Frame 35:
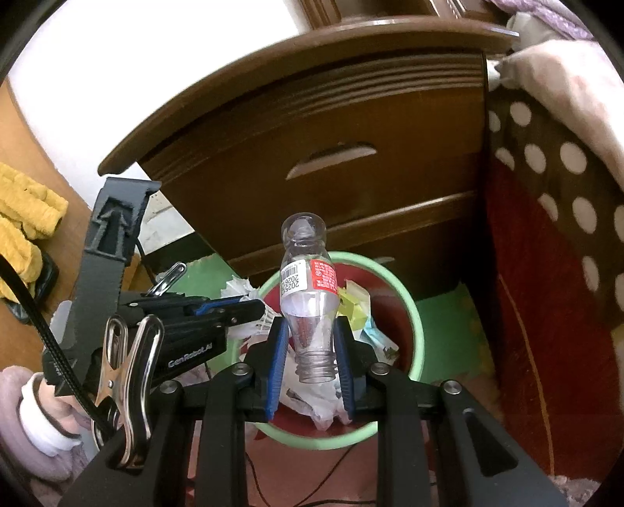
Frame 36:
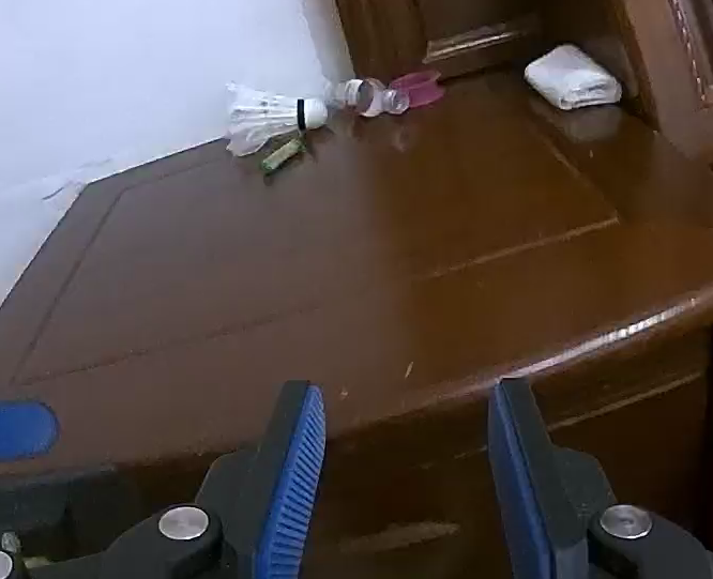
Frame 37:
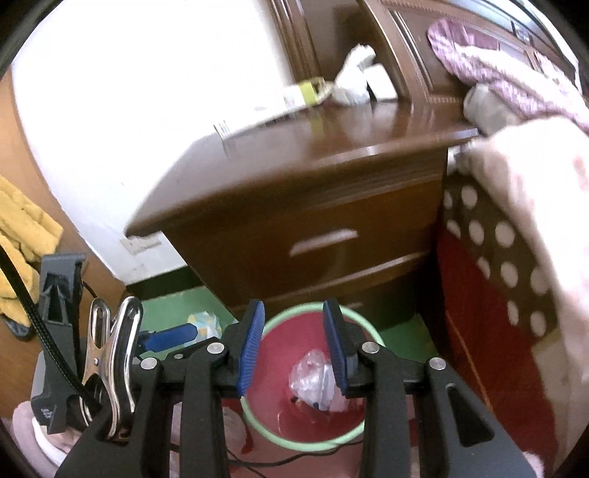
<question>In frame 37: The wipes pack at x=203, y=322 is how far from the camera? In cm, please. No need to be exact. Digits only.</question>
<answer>68</answer>
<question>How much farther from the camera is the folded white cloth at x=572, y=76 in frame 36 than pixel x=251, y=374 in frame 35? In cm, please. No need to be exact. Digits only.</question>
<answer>35</answer>
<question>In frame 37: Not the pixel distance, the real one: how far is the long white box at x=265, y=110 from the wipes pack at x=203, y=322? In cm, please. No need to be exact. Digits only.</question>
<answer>65</answer>
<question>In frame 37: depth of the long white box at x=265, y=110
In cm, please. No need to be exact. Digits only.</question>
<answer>35</answer>
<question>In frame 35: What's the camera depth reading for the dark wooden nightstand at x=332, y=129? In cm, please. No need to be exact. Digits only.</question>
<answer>20</answer>
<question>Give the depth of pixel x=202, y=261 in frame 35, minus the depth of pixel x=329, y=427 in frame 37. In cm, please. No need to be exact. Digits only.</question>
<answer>47</answer>
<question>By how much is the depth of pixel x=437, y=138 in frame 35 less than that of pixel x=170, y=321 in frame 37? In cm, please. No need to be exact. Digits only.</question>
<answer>56</answer>
